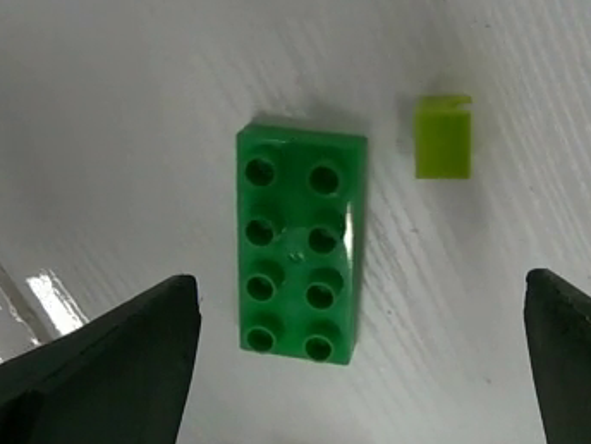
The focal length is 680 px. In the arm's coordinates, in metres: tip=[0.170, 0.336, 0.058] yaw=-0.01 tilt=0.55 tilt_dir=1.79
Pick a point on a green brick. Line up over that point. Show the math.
Green brick: pixel (299, 176)
Spot straight below the gripper: (381, 232)
Gap right in the image ≈ -0.019 m
Gap up in the image ≈ 0.017 m
Image right, in the arm's axes = (cos(yaw), sin(yaw)) = (cos(-0.01), sin(-0.01)) = (1.000, -0.010)
Image up, in the arm's axes = (-sin(yaw), cos(yaw)) = (0.010, 1.000)
Move = gap right × image right + gap up × image up = -0.019 × (1.000, -0.010) + 0.017 × (0.010, 1.000) = (-0.019, 0.017) m
Target = tip + move = (0.170, 0.336) + (-0.019, 0.017) = (0.151, 0.353) m
Length of the move = √((-0.019)² + 0.017²) = 0.025 m
Lined up before moving (within 0.02 m)? 0.025 ≥ 0.02, so no
